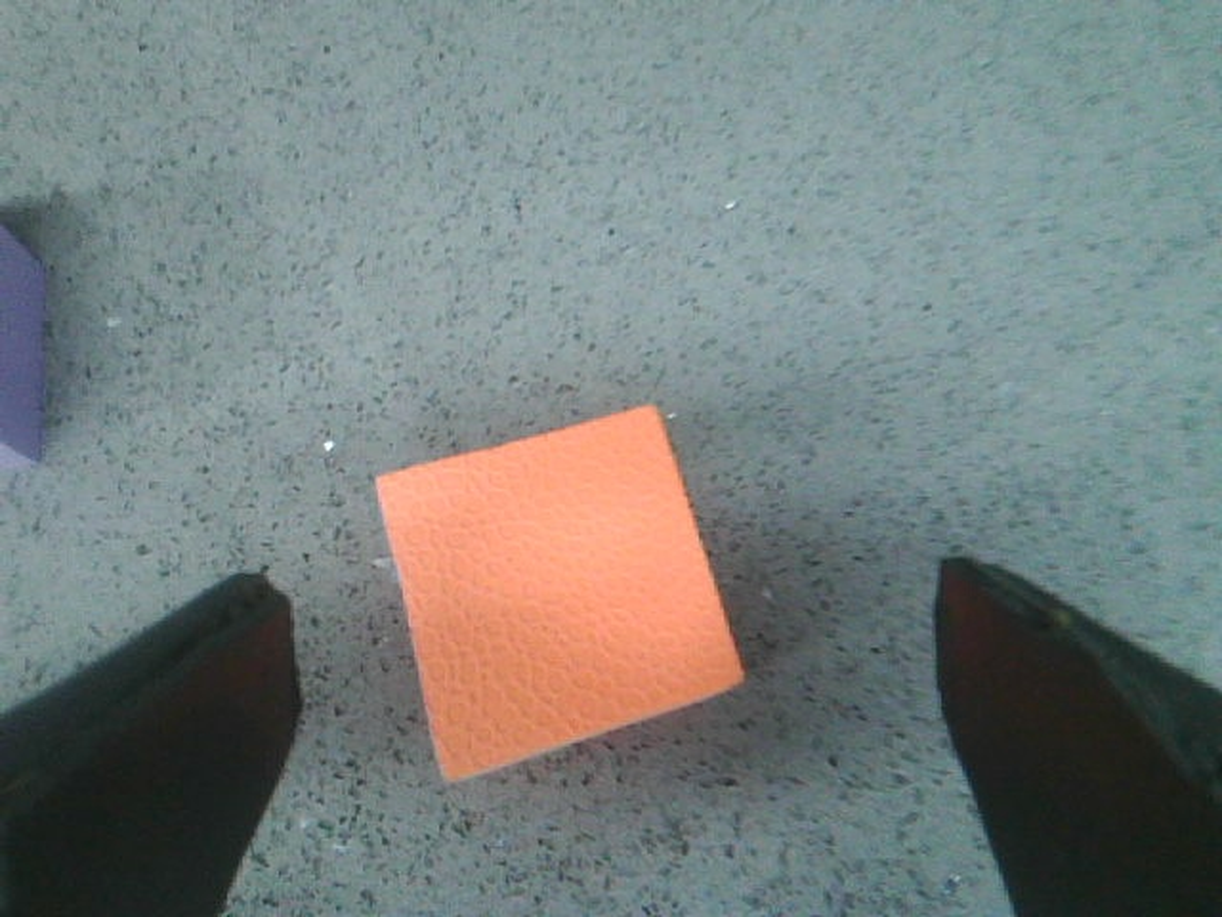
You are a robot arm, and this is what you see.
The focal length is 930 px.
<question>A person stands across from the camera looking straight at it. To that person, is the purple cube near (16,373) on the right or left side of the orange cube near (556,583)?</question>
<answer>Right.</answer>
<question>Which arrow key, right or left, moves a cursor on this image from the purple cube near (16,373) toward the orange cube near (556,583)?</question>
<answer>Right.</answer>
